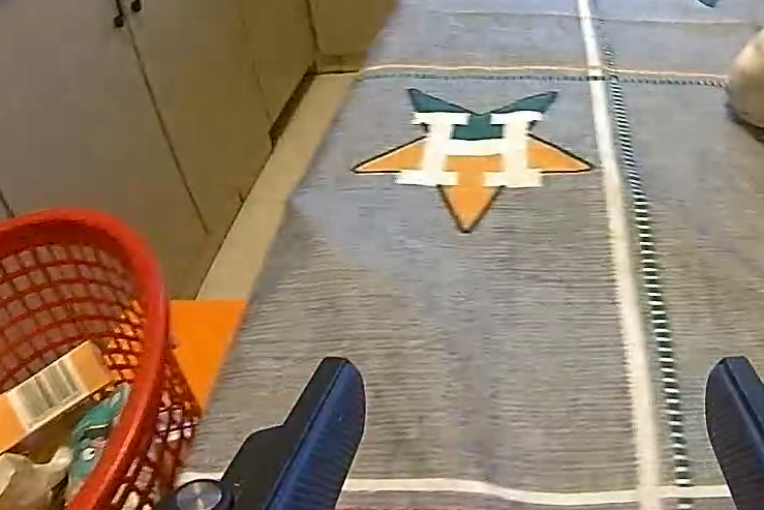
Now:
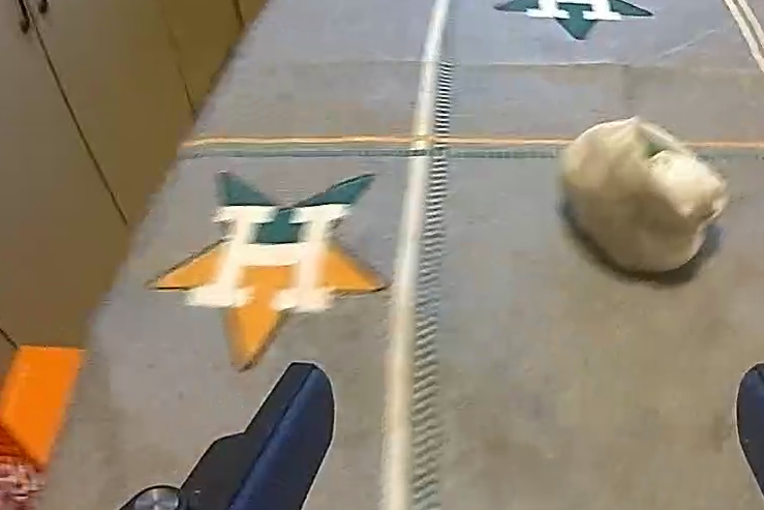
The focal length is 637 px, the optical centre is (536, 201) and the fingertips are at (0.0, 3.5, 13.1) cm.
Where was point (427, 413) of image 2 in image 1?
[651, 261]
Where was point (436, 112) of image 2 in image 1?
[601, 50]
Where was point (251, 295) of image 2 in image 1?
[461, 176]
